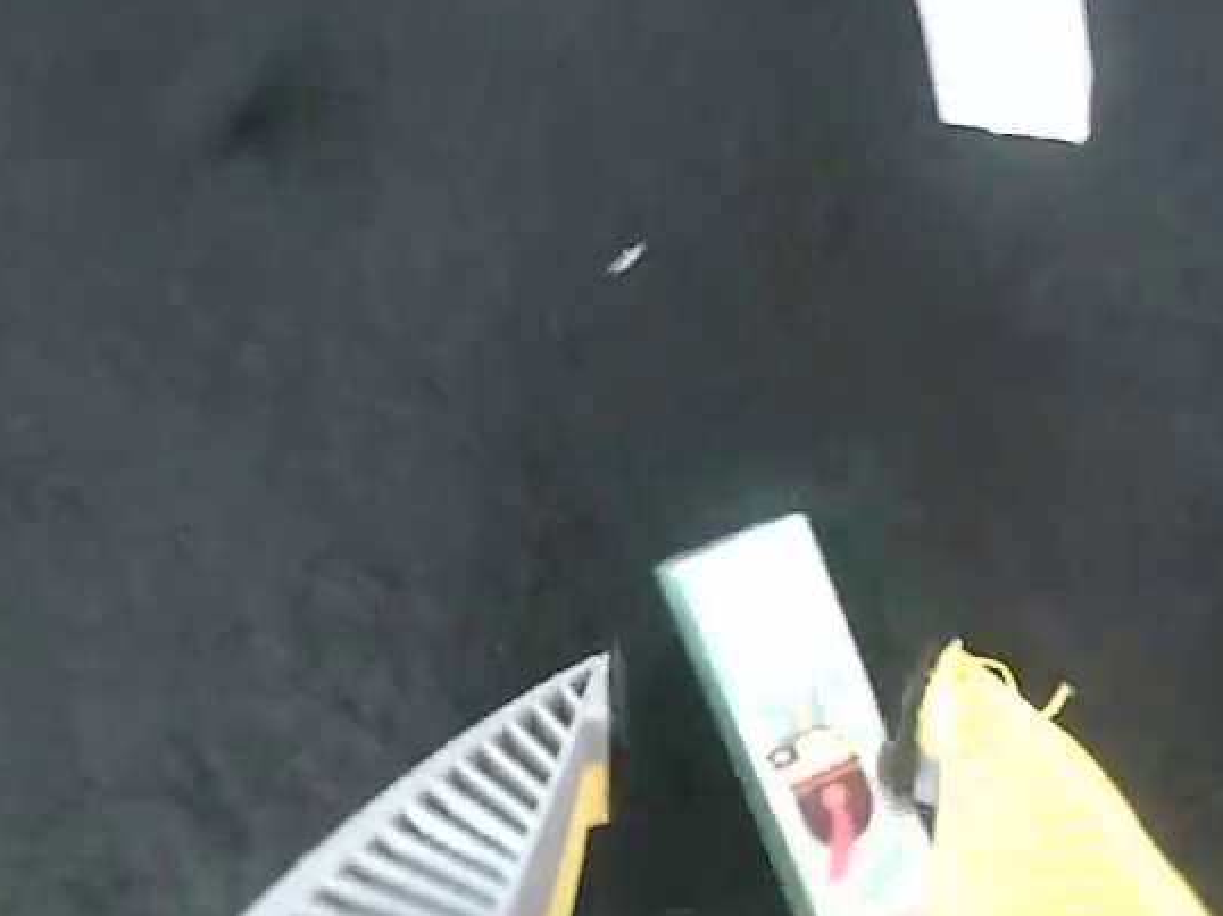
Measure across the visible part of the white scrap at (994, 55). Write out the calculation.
True size ≈ 2.4 cm
Edge pixels: (928, 61), (1089, 47)
Apparent size = sqrt((1089 - 928)^2 + (61 - 47)^2) = 162 px
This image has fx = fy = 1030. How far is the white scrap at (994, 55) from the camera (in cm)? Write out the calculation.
Depth = focal length * true size / apparent size = 1030 * 2.4 / 162 = 15.3 cm
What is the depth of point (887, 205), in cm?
14.4
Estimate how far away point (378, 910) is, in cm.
8.7
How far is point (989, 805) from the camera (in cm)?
10.2
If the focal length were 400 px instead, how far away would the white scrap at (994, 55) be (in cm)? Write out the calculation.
Depth = focal length * true size / apparent size = 400 * 2.4 / 162 = 5.9 cm
